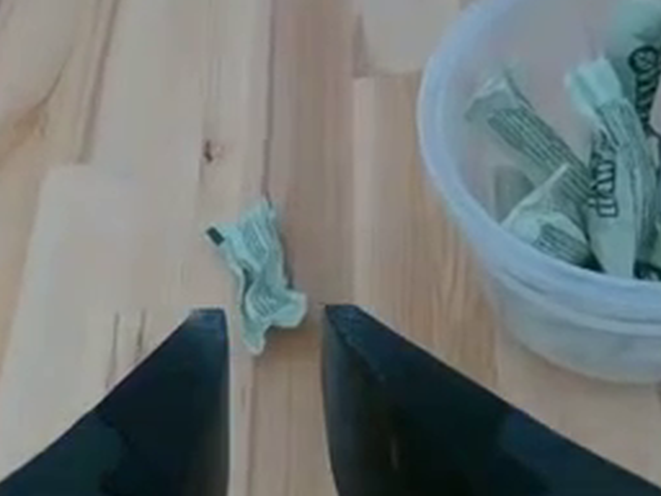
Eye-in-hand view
Need the farther of point (481, 492) and point (657, 83) from the camera. Tell me briefly. Of point (481, 492) and point (657, 83), the more distant from the viewpoint is point (657, 83).
What's the spatial distance between point (455, 306) and point (42, 443)? Tell me briefly. The distance separating point (455, 306) and point (42, 443) is roughly 14.8 centimeters.
How far would I have to move to get from point (396, 344) to point (254, 303) in a straight line? Tell me briefly. The real-world distance between point (396, 344) and point (254, 303) is approximately 19.1 centimeters.
Give the depth of point (455, 306) relative to the camera. Tell me briefly. The range from the camera to point (455, 306) is 28.3 centimeters.
How far into the scene is point (42, 443), counting from the camera? Tell me briefly. Looking through the camera, point (42, 443) is about 28.3 centimeters away.
Pick the farther one: point (396, 344) or point (254, 303). Tell me briefly. Out of point (396, 344) and point (254, 303), the one further from the camera is point (254, 303).
